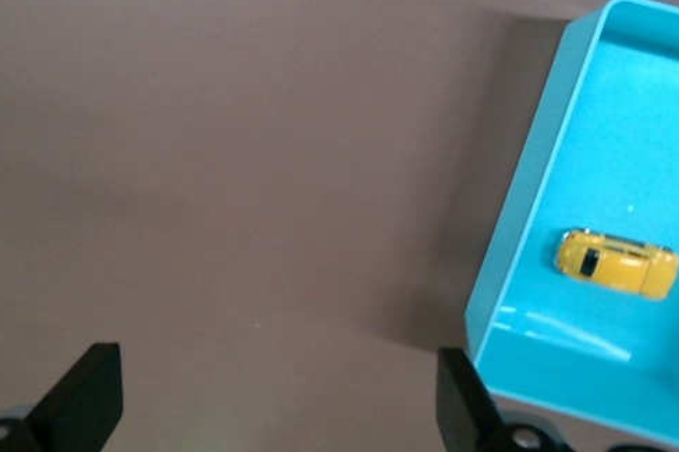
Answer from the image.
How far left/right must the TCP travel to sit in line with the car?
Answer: right by 27.9 centimeters
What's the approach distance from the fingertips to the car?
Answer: about 30.3 centimeters
